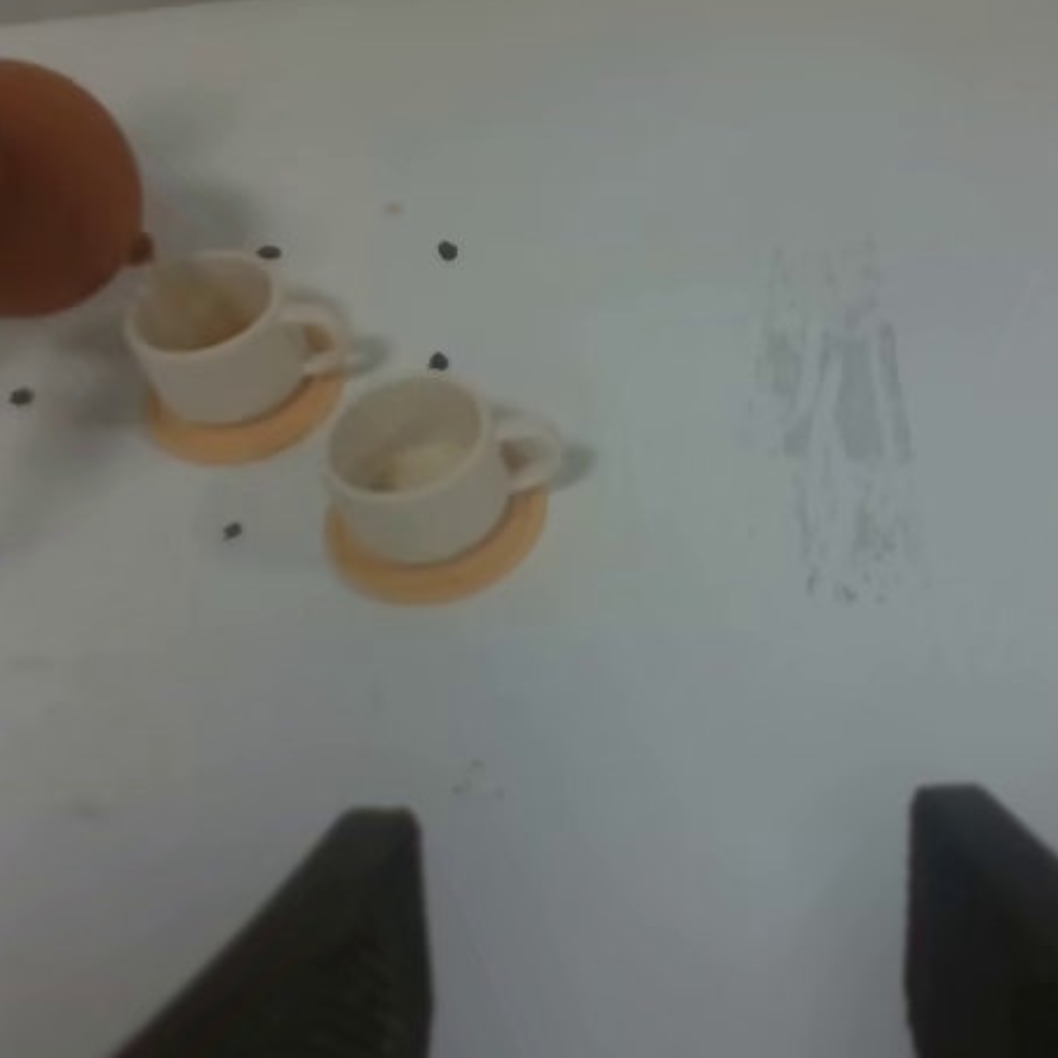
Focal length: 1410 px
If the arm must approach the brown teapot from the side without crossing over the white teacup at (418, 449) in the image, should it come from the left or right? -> Left
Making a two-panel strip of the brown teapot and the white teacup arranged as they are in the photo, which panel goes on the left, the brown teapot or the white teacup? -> The brown teapot
